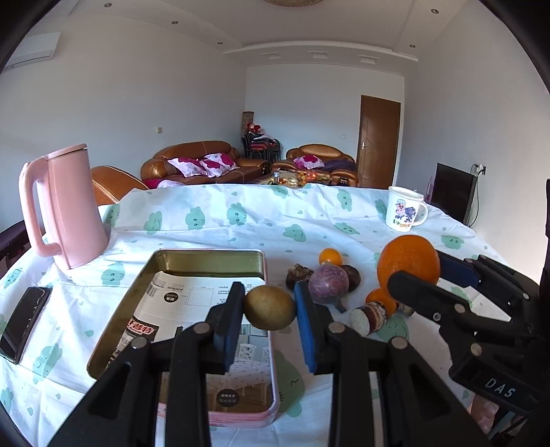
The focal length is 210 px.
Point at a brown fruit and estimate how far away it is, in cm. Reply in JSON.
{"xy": [269, 307], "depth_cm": 10.2}
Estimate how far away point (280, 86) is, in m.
3.783
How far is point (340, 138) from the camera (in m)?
3.867
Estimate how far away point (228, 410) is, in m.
0.122
